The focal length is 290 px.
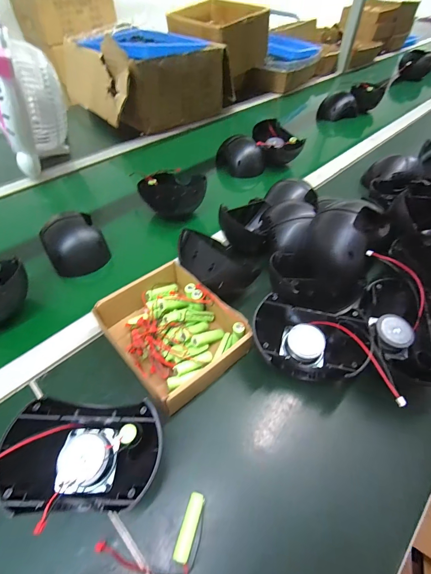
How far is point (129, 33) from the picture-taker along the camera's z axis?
933 millimetres

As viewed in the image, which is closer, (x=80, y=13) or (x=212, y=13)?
(x=212, y=13)

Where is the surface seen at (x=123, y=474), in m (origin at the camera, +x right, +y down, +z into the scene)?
(-0.090, 0.184, 0.285)

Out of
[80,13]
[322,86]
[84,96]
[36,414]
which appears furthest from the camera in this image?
[80,13]

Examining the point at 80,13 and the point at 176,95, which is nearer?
the point at 176,95

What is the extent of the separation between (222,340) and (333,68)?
1.427 metres

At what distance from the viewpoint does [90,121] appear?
105.0 centimetres

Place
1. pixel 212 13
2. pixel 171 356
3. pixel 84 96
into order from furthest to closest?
pixel 212 13 > pixel 84 96 > pixel 171 356

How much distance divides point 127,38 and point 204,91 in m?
0.325

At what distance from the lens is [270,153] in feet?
2.258

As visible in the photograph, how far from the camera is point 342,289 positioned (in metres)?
0.396

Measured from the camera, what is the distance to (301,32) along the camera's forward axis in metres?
1.264

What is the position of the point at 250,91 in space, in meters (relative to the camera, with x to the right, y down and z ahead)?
(0.143, -0.804, 1.190)

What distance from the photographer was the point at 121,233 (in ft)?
2.151

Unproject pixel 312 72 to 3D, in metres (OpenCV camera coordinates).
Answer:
(0.410, -0.906, 1.227)

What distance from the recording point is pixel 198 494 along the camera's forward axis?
28.0 centimetres

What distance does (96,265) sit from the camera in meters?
0.500

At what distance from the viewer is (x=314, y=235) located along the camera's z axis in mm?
409

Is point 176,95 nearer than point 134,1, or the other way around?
point 176,95

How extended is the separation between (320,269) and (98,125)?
105.5cm

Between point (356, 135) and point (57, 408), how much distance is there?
1.152 metres

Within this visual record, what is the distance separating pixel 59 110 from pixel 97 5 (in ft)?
5.135

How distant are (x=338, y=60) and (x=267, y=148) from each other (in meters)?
0.945
